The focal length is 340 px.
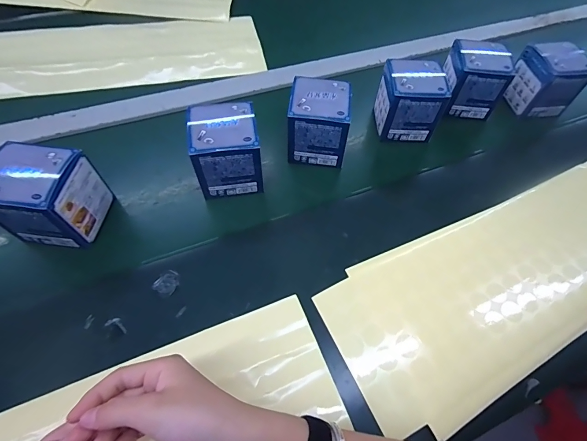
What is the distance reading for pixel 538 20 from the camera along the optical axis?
74.8 cm

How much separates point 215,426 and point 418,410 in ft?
0.706

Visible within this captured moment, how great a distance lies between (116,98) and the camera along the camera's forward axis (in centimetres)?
56.9

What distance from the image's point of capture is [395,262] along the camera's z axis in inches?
16.64

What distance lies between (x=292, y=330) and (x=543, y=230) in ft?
1.230

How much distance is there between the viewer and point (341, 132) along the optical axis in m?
0.448

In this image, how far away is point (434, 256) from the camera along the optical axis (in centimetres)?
42.4

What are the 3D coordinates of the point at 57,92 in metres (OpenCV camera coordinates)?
(-0.369, -0.200, 0.565)

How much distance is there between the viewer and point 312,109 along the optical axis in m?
0.442

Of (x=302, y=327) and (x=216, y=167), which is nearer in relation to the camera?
(x=302, y=327)

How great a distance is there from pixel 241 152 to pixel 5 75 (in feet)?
1.429

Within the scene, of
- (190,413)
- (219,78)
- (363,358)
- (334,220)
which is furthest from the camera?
(219,78)

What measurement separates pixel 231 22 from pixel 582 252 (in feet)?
2.350

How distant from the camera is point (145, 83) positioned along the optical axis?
591mm

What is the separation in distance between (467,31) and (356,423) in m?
0.773

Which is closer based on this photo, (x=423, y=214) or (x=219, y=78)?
(x=423, y=214)

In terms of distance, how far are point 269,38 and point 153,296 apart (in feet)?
1.708

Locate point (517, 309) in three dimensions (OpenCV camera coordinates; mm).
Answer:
(268, 106, 387)

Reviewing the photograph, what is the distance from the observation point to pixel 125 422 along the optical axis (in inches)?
9.20

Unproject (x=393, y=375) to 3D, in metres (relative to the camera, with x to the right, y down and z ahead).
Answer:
(0.108, 0.164, 0.354)

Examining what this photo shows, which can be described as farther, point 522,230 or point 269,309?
point 522,230

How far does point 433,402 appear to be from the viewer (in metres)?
0.341

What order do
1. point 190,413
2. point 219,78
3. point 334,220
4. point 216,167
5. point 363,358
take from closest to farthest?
point 190,413, point 363,358, point 216,167, point 334,220, point 219,78
